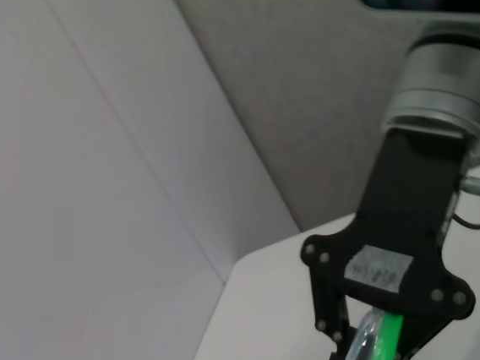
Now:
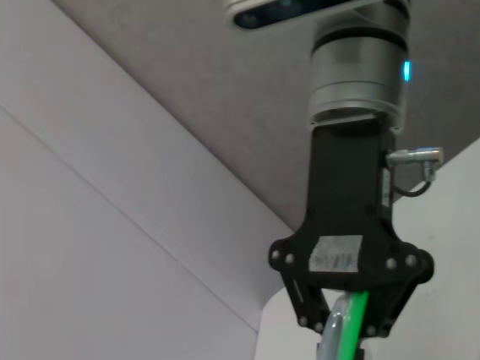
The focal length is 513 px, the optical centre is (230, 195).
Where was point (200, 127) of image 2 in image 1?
[223, 67]
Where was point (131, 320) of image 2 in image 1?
[108, 236]
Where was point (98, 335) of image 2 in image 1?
[72, 240]
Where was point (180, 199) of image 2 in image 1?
[185, 132]
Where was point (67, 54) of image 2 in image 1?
out of view
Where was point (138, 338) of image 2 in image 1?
[110, 255]
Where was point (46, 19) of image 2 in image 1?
out of view
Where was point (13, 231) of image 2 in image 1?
[12, 110]
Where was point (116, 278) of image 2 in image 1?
[103, 191]
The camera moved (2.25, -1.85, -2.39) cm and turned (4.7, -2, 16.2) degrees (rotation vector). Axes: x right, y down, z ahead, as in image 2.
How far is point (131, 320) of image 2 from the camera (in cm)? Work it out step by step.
Match in image 1: (108, 236)
Lens distortion: small
Corrected for the turn = (108, 236) rotated by (-4.7, 2, -16.2) degrees = (147, 308)
Disparity in x = 147 - 131 = 16 px
Pixels from centre = 147 - 230 = -83 px
Depth = (focal length · move right - pixels from centre · move ahead) / disparity = (513 · 2.25 - (-83) · (-2.39)) / 16 = (1154.25 - 198.37) / 16 = 955.88 / 16 = 59.7 cm
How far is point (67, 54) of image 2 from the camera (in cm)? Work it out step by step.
Match in image 1: out of view, so can't triangulate
Estimated depth ≈ 86.0 cm
